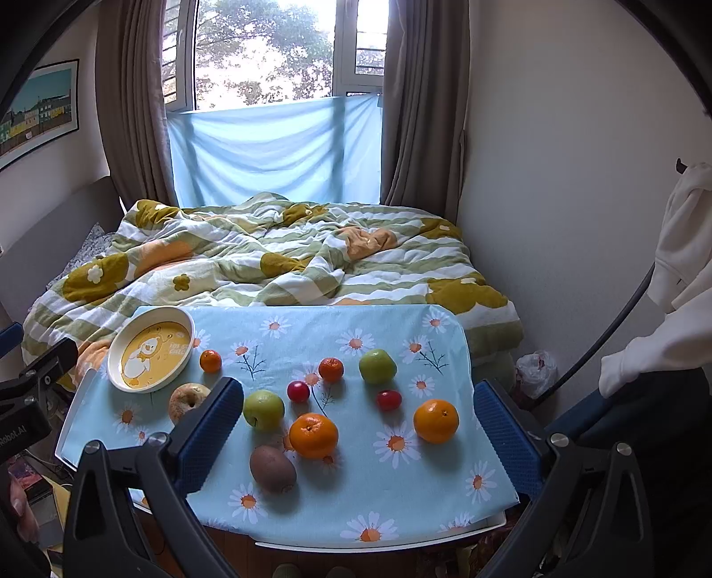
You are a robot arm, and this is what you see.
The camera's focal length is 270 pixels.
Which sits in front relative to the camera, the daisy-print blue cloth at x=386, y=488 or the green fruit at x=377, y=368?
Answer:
the daisy-print blue cloth
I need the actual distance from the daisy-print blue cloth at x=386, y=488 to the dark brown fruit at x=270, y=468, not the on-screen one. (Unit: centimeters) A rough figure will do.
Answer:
14 centimeters
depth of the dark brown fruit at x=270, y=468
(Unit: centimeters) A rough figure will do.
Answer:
26 centimeters
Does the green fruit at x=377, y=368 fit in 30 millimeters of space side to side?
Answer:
nope
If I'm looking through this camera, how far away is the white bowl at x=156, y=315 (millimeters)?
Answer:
440 millimeters
